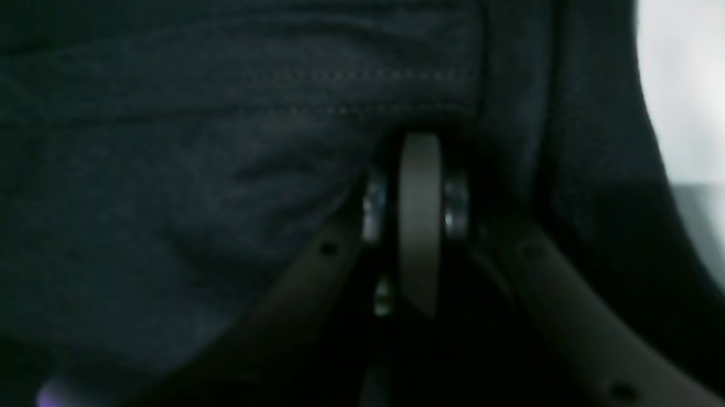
[request] What is the distance between the camera and point (x=299, y=345) (inches)?
[reply] 2.6 in
[request] Which of these is closer to the viewer: point (x=308, y=313) or point (x=567, y=5)?
[reply] point (x=308, y=313)
[request] How distant is point (x=307, y=125) from point (x=567, y=5) (inches)?
[reply] 2.7 in
[request] Range to point (x=631, y=27) (inches)?
[reply] 3.5 in
[request] From this vantage point, how far off is point (x=307, y=125) (inches)?
[reply] 5.1 in
[request] How far is point (x=367, y=107) from me, looking through this camera (inches)?
[reply] 4.7 in
